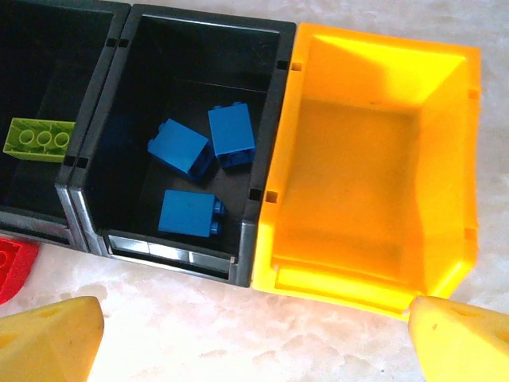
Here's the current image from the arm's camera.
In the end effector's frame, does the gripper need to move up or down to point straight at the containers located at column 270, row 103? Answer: For pointing at the containers located at column 270, row 103, the required vertical shift in the gripper frame is up.
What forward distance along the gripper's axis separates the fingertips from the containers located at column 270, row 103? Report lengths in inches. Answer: The forward offset of the containers located at column 270, row 103 from the gripper's fingertips along the gripper's pointing direction is 5.3 inches.
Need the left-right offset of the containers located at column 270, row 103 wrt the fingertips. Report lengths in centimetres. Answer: The left/right displacement of the containers located at column 270, row 103 relative to the tool tip is 1.0 centimetres right.
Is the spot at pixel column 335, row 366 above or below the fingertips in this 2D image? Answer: In the 2D image, the spot at pixel column 335, row 366 is below the fingertips.
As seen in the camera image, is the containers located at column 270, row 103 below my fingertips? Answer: No.
